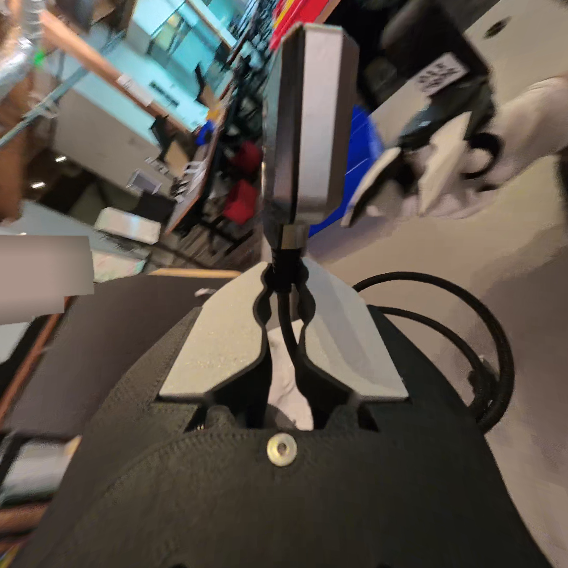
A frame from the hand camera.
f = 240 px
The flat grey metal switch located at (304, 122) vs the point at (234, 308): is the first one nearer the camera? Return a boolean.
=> true
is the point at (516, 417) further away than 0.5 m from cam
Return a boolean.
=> false
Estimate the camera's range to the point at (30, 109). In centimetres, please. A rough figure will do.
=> I'd estimate 391 cm.
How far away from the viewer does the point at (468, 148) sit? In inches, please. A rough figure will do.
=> Its depth is about 7 in.
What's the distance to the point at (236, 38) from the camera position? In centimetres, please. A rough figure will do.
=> It's about 479 cm away.
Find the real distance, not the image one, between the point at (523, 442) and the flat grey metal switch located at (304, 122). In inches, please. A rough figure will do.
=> That's roughly 15 in.
